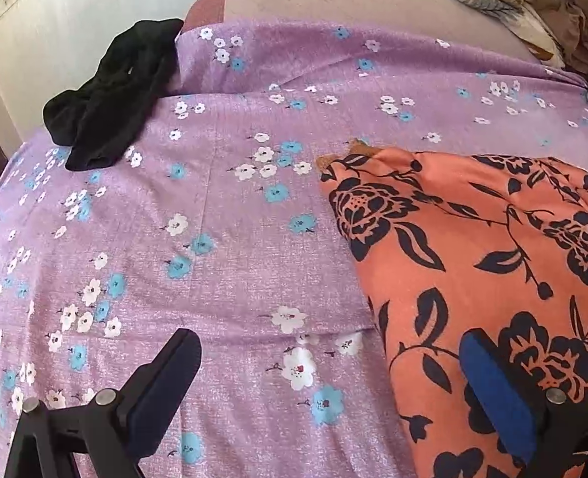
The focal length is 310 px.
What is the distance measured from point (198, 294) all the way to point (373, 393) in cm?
14.1

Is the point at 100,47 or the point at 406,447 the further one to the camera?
the point at 100,47

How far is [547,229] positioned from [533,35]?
0.51 meters

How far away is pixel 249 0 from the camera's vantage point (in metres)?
0.41

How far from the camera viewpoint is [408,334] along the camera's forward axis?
13.2 centimetres

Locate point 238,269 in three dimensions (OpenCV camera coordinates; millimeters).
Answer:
(-43, 23, 231)

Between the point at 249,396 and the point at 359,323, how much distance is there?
8.3 centimetres

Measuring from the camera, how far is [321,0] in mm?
398

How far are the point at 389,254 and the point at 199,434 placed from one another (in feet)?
0.50

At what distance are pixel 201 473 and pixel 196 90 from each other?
527mm

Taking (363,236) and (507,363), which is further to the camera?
(363,236)

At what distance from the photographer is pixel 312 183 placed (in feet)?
0.94

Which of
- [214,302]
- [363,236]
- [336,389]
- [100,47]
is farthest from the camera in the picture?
[100,47]

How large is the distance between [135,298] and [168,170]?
0.570ft

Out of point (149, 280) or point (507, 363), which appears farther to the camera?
point (149, 280)

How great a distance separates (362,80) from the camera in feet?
1.33

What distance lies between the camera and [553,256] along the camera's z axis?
13.8 centimetres

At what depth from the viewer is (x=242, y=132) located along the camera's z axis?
1.189 ft

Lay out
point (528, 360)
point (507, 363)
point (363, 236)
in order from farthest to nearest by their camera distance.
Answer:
point (363, 236) → point (528, 360) → point (507, 363)

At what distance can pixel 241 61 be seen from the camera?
17.28 inches

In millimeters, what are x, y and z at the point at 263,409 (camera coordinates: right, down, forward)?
(-20, 99, 159)

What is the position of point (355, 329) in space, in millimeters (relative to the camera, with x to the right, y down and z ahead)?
(38, 57, 186)

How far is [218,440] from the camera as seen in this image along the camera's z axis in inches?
5.79
